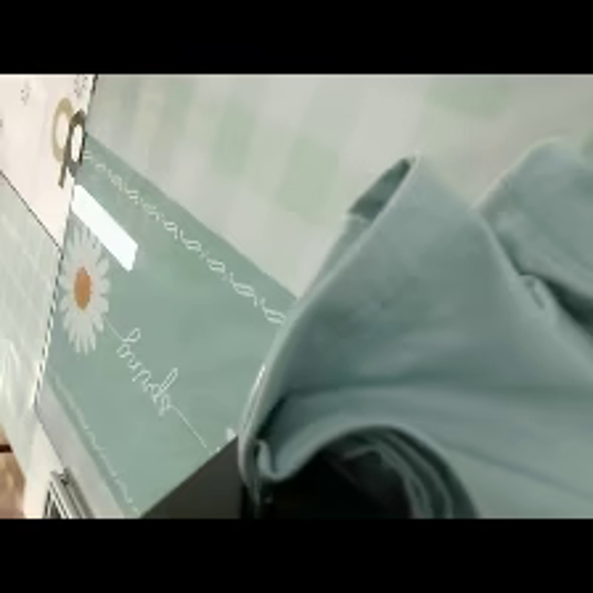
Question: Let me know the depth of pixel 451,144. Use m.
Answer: about 0.252 meters

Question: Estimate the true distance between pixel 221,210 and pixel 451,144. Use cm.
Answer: about 17.5 centimeters

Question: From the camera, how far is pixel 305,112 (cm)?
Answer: about 32.5 centimeters

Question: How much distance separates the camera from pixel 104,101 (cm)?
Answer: about 54.0 centimeters

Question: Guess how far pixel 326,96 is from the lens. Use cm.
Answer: about 31.1 centimeters

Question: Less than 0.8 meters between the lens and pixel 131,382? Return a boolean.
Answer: true

